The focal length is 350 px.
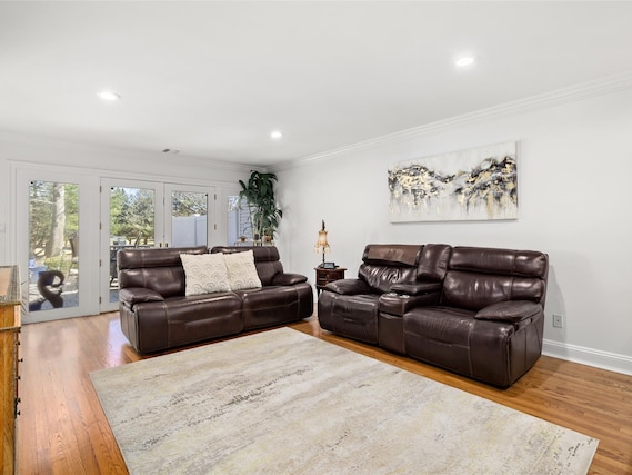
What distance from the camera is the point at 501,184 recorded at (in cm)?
349

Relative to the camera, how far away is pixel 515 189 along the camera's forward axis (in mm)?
3400

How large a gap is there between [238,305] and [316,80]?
7.96ft

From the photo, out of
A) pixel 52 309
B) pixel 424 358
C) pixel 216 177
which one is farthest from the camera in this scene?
pixel 216 177

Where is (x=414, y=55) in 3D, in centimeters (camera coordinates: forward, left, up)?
(247, -70, 130)

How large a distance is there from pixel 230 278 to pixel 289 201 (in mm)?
2408

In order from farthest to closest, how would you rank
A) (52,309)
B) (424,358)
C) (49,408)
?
(52,309) > (424,358) > (49,408)

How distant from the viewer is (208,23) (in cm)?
209

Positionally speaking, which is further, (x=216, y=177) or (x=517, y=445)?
(x=216, y=177)

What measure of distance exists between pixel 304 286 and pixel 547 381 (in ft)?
8.96

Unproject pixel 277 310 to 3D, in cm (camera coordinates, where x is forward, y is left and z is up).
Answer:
(418, 47, -88)

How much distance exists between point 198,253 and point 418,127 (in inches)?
122

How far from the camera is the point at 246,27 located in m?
2.14

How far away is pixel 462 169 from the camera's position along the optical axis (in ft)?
12.4

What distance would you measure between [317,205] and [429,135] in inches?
85.4

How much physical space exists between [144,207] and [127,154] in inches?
32.5

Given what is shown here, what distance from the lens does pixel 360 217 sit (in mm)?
5003

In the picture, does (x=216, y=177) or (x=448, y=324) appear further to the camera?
(x=216, y=177)

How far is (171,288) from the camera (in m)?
4.04

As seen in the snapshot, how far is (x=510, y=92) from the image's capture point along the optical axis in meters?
3.14

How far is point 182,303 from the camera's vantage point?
11.6ft

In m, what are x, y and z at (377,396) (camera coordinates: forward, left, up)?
(2.42, -0.43, -1.11)
